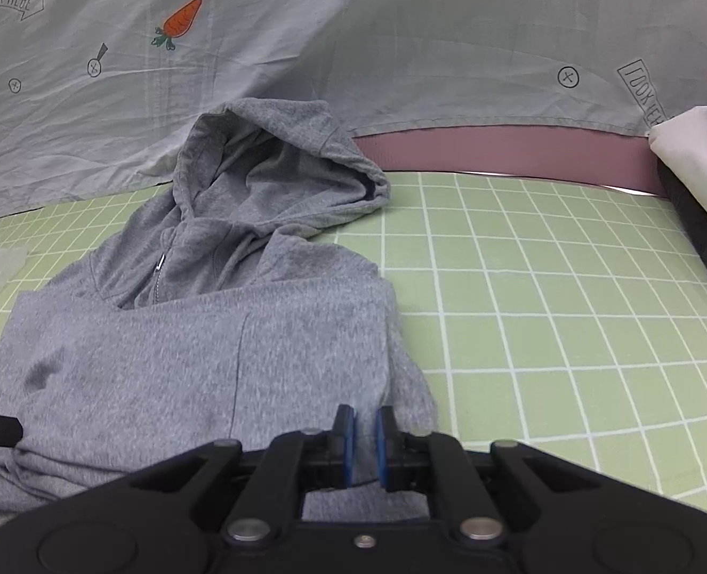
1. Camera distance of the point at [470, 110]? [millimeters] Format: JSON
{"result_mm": 405}
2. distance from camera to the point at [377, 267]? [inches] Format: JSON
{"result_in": 10.8}
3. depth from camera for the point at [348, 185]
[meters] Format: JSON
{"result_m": 0.387}
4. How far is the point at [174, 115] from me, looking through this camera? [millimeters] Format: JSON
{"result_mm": 409}
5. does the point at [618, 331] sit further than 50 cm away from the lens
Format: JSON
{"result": false}
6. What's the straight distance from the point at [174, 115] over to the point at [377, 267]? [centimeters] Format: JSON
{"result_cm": 32.8}
